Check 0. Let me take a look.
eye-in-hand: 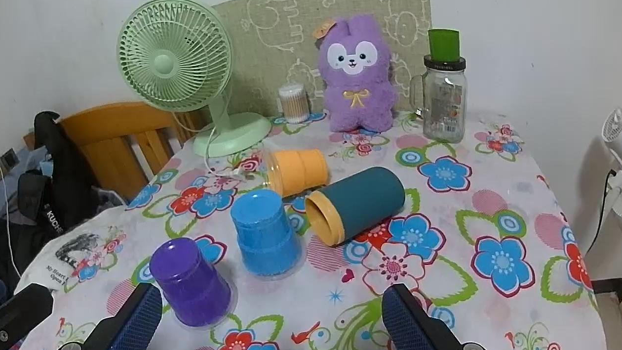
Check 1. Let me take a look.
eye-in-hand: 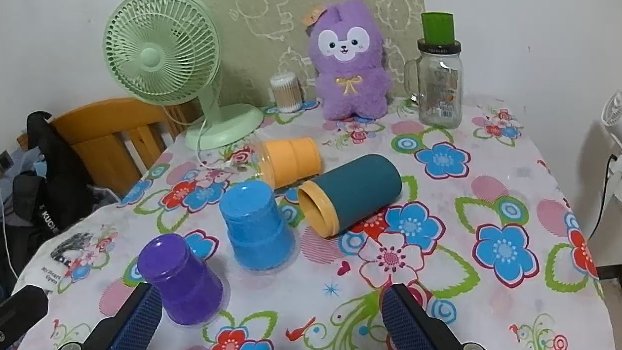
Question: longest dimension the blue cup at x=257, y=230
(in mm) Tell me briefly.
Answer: around 93 mm

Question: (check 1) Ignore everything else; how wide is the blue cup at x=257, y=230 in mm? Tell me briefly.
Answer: About 58 mm, judging by the image.

